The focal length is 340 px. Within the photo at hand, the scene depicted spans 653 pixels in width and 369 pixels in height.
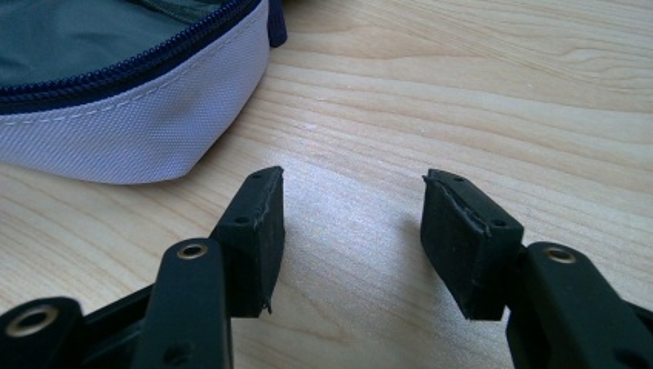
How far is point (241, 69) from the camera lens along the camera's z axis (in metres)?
0.115

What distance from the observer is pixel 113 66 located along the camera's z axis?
76mm

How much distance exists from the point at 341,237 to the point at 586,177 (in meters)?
0.092

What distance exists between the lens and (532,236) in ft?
0.360

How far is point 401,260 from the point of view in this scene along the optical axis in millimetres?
106

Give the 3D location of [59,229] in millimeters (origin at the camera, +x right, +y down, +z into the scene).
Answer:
(-89, 15, 110)

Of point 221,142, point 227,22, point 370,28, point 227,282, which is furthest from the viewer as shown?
point 370,28

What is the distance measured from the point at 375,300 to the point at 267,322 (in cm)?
3.2

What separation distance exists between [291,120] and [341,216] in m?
0.045

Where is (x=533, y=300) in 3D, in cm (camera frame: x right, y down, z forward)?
(3.7, 2.1, 6.0)

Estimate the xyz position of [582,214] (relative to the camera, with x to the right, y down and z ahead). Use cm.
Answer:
(8.8, 1.0, 11.3)

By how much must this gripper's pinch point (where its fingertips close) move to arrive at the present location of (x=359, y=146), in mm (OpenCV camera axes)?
(4, -21, 15)

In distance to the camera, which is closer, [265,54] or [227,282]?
[227,282]

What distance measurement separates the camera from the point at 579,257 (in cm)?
6.4

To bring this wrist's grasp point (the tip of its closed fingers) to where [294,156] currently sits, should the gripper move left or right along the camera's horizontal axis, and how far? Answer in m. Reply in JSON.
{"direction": "left", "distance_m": 0.020}

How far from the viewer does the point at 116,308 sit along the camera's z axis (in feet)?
0.198

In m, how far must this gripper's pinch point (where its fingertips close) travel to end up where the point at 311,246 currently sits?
0.020

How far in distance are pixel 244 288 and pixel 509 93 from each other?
0.133 m

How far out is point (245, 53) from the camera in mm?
114

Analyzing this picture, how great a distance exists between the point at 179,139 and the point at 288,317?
2.45 inches

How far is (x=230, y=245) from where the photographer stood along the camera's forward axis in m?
0.068

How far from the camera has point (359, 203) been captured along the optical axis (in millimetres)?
116

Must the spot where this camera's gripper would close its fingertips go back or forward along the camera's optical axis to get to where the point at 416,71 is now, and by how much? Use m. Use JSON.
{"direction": "forward", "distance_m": 0.035}

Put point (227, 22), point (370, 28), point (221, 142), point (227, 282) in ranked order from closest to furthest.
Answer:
point (227, 282) → point (227, 22) → point (221, 142) → point (370, 28)

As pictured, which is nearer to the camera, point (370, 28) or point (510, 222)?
point (510, 222)

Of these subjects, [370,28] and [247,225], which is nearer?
[247,225]
